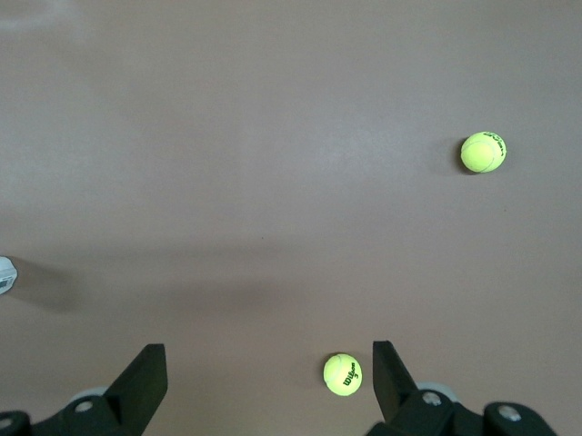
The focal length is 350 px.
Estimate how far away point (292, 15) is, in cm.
60.2
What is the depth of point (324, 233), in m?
0.64
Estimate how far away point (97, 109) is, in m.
0.63
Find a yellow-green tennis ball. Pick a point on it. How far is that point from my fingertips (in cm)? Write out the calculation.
Where the fingertips would meet: at (269, 347), depth ~ 16.4 cm
Yellow-green tennis ball: at (484, 152), depth ~ 55.8 cm
Forward = object depth - fingertip depth = 55.8 - 16.4 = 39.4 cm
Right of the fingertips ~ 31.6 cm
Down from the fingertips ~ -16.7 cm
Total distance = sqrt(forward**2 + right**2 + down**2) = sqrt(39.4**2 + 31.6**2 + (-16.7)**2) = 53.2 cm
